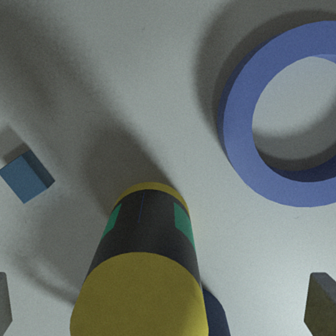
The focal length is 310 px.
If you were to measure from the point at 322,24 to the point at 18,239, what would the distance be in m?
0.250

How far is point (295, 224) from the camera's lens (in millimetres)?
234

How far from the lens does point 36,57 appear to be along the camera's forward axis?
0.651ft

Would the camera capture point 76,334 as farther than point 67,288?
No

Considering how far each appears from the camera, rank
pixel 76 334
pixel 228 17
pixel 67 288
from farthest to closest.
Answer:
pixel 67 288 > pixel 228 17 > pixel 76 334

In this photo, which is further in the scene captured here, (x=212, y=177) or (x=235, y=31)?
(x=212, y=177)

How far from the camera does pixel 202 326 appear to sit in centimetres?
12.3

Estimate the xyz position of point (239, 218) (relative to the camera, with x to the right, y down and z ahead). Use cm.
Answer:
(5.3, 3.7, 23.2)

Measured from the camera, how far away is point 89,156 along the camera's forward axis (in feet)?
0.715

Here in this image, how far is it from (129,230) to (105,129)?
0.280 ft

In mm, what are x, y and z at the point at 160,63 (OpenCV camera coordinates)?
(-5, -67, 200)

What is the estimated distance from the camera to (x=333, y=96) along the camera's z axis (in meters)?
0.207

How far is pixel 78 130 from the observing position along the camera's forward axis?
0.697ft

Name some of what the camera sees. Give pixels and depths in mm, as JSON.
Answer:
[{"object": "bottle", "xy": [144, 271], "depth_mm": 123}, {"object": "block", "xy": [27, 176], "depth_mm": 205}]

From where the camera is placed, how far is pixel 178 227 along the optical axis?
0.563 ft

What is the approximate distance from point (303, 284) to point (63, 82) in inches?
9.24

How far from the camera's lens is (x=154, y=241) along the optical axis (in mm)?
146

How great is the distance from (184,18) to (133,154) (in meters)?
0.093
